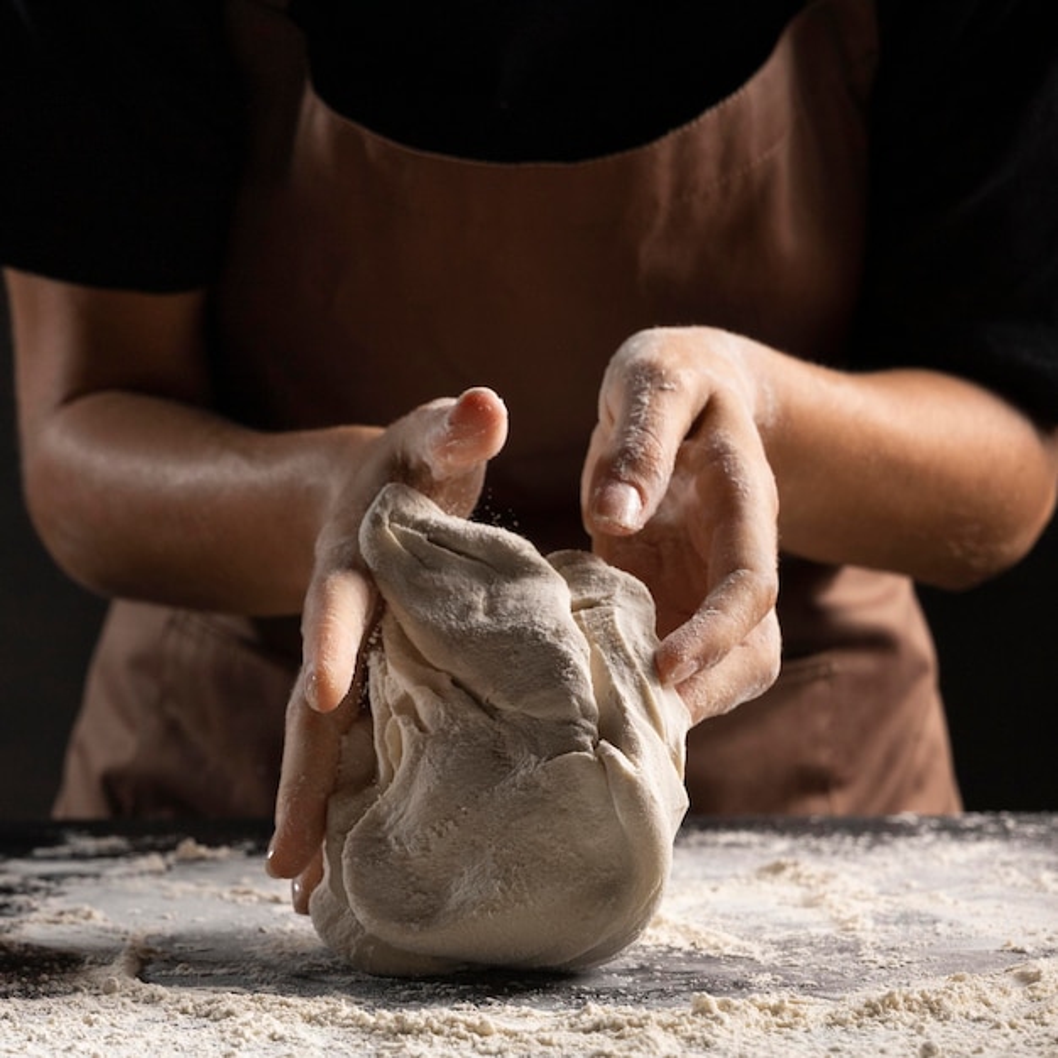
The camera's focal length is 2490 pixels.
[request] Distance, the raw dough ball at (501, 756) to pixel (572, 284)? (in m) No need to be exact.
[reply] ~0.37 m
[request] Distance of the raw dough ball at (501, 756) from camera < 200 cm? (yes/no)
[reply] Yes
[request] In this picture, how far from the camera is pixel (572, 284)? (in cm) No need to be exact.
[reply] ~126 cm
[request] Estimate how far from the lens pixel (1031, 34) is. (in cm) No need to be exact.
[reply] ~128 cm
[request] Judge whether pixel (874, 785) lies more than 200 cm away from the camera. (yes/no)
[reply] No
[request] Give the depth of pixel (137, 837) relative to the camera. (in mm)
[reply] ~1228 mm
